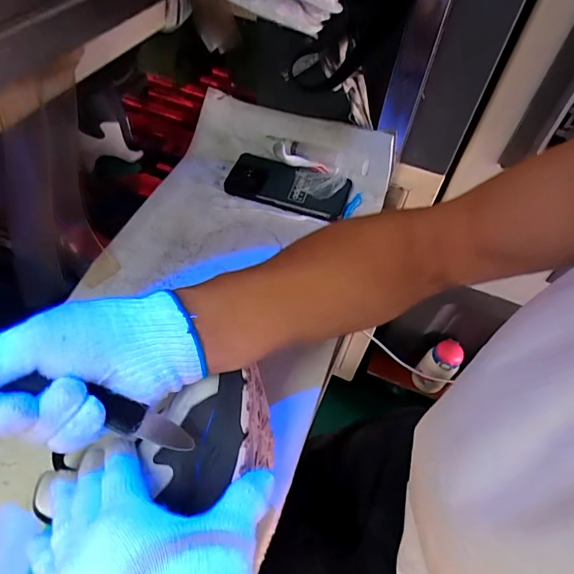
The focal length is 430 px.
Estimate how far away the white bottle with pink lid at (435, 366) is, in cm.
107.3
